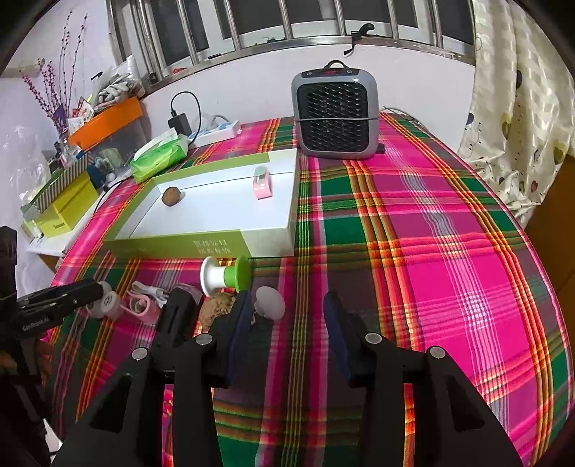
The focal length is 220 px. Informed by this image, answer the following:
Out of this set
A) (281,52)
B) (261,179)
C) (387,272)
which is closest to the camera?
(387,272)

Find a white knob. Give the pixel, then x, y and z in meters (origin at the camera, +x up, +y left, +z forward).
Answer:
[270,305], at (-0.043, 0.010, 0.141)

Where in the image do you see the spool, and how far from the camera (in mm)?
(226, 276), 157 mm

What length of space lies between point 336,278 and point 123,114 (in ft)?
2.331

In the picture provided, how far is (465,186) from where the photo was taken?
0.719 ft

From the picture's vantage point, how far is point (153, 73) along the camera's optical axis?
46.7cm

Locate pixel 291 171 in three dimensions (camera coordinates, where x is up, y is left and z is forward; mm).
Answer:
(93, -7, 286)

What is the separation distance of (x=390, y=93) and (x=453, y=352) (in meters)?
0.601

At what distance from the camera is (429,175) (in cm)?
24.6

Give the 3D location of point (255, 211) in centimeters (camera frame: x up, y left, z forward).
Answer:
(3.3, 3.4, 24.3)

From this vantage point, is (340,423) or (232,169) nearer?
(340,423)

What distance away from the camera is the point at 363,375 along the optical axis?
62 millimetres

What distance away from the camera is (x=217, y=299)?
14.1cm

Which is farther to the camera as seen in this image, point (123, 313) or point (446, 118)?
point (446, 118)

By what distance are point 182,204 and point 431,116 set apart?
0.663 m

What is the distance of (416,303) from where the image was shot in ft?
0.456

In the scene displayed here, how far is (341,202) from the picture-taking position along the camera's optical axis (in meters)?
0.232

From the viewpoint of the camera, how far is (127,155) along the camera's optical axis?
0.529 m

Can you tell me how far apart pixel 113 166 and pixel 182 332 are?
65.2 centimetres
